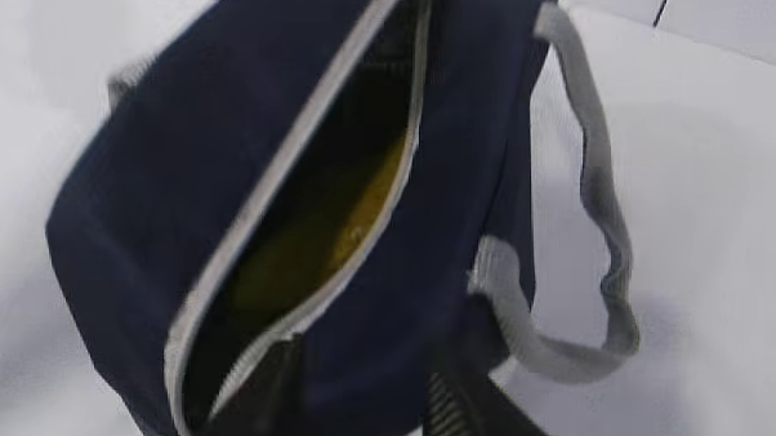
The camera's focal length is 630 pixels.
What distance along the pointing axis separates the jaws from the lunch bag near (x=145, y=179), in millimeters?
94

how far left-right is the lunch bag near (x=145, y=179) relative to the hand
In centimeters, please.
6.6 left

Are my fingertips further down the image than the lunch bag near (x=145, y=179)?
yes

